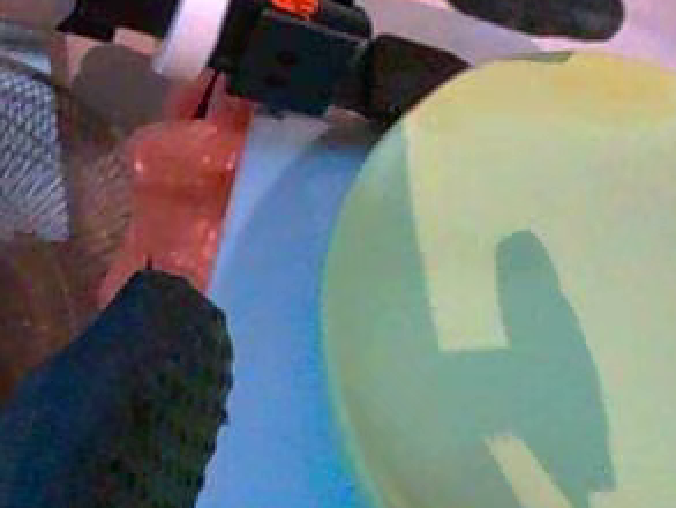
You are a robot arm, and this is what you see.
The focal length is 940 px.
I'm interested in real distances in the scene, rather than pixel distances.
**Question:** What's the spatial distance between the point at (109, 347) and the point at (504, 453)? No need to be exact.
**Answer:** roughly 11 cm

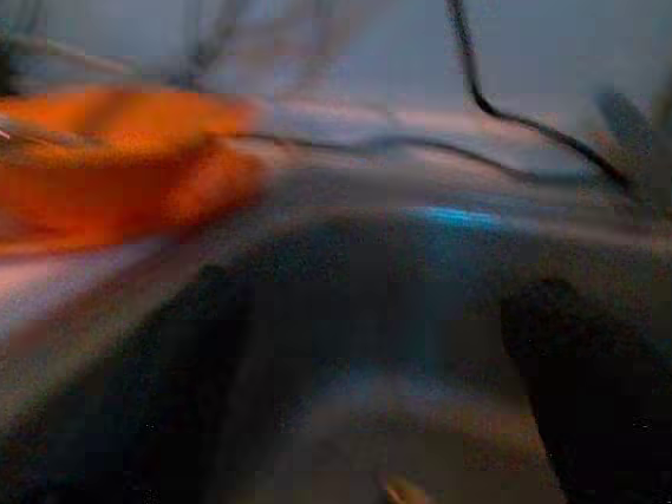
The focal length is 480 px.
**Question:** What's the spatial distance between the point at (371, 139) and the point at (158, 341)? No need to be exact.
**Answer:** roughly 36 cm

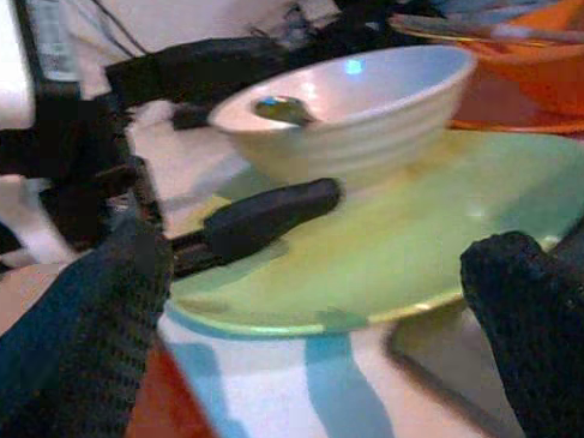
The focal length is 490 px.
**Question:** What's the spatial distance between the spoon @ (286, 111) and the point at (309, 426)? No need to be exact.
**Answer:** roughly 14 cm

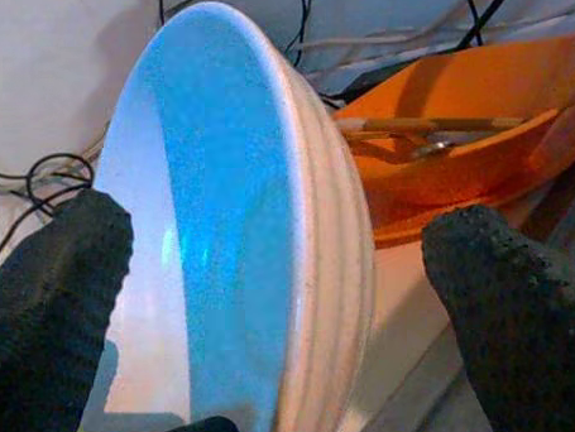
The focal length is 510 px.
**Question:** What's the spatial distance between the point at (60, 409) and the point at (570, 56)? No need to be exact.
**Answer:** roughly 34 cm

